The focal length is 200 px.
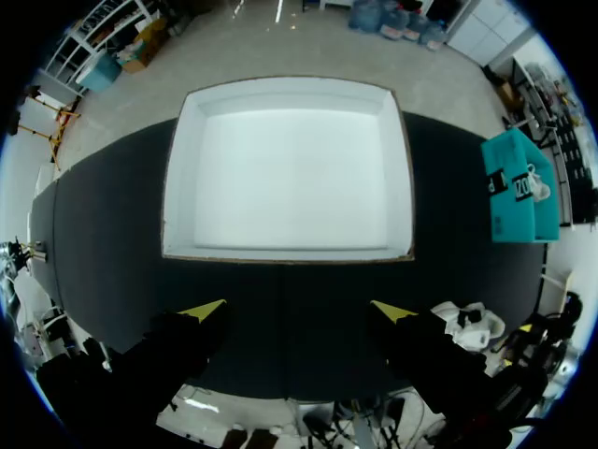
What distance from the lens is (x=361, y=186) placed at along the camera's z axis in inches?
13.77

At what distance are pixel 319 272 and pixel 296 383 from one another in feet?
0.891

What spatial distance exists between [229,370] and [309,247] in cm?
34.4

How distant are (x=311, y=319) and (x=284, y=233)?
171mm

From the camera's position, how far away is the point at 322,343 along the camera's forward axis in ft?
1.141

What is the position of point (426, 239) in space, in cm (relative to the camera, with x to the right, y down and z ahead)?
(26.3, 2.2, 35.0)

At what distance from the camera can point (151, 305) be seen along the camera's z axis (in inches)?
13.69

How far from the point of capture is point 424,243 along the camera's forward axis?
13.77 inches

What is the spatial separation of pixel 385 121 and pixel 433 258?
297 mm

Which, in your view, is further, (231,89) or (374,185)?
(374,185)

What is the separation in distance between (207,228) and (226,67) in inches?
19.35

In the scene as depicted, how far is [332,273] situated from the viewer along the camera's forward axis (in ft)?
1.146

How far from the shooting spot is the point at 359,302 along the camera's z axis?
348 mm

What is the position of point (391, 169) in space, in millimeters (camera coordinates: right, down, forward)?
(163, -107, 316)

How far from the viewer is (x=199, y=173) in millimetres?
349

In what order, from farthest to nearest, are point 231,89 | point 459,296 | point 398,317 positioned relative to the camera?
point 459,296, point 231,89, point 398,317

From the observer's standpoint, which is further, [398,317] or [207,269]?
[207,269]

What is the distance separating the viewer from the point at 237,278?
13.73 inches

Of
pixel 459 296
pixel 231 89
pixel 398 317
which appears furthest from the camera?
pixel 459 296

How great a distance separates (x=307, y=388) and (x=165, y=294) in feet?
1.270

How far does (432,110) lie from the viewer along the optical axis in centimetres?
40.3

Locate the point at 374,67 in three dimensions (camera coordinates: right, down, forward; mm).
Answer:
(219, -477, 405)

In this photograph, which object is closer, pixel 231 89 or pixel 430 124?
pixel 231 89
